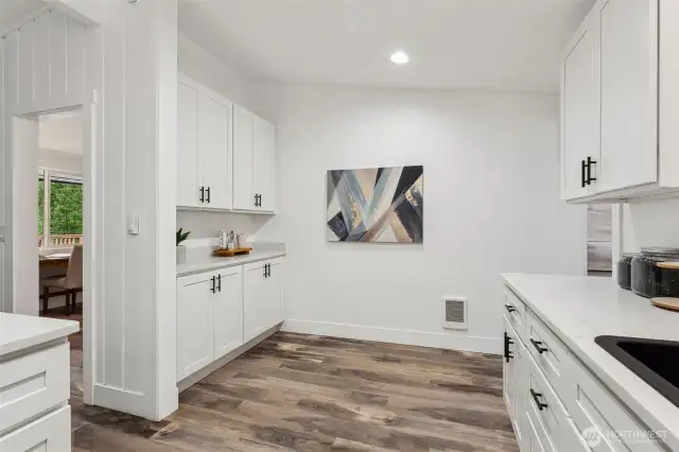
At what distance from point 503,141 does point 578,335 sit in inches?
108

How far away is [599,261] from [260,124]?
3.63 metres

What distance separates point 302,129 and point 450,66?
1668 mm

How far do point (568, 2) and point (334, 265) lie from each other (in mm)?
2847

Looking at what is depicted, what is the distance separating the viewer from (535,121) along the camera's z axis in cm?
339

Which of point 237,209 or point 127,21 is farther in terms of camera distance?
point 237,209

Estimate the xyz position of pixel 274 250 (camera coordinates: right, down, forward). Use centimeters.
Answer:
(-71, 27, 407)

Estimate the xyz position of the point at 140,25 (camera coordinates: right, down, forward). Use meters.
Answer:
(-1.22, -1.22, 2.29)

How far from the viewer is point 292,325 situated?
13.4 ft

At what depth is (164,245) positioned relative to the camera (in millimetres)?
2311

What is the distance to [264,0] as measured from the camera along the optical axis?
2.47 meters

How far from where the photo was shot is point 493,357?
339 centimetres

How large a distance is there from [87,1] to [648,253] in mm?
3327

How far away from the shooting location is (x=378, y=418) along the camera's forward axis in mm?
2322

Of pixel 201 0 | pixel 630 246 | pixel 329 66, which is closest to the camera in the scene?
pixel 630 246

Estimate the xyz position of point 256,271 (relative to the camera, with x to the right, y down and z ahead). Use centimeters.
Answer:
(-77, 42, 347)

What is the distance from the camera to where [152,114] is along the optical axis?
2.26 metres

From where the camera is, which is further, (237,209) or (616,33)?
(237,209)

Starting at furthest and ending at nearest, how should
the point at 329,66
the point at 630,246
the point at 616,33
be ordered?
the point at 329,66 > the point at 630,246 > the point at 616,33

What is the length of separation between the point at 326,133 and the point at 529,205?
6.97ft

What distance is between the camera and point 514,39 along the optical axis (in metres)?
2.55

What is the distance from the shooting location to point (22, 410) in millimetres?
1021

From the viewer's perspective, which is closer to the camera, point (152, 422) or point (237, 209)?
point (152, 422)
